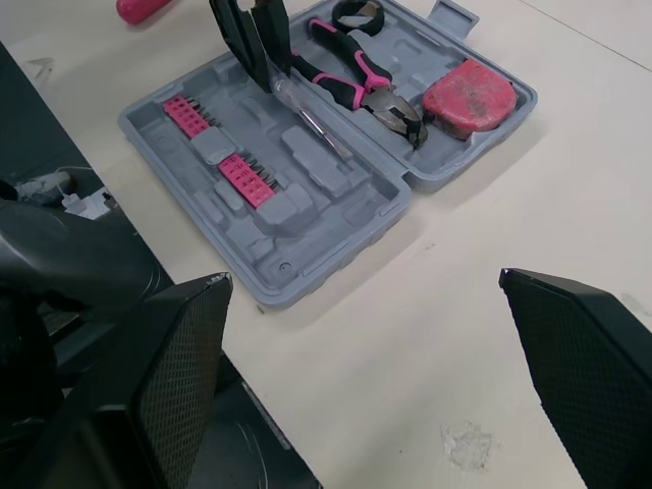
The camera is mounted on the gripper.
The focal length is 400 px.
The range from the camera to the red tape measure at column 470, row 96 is 11.3 in.
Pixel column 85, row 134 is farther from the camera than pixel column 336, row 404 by 3.8 in.
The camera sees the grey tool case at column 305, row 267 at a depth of 9.4 in.
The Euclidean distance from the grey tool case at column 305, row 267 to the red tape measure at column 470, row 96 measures 6.9 in.
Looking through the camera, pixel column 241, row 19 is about 10.0 in away.
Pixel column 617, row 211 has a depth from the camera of 10.4 in.
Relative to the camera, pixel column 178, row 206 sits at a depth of 10.7 in.
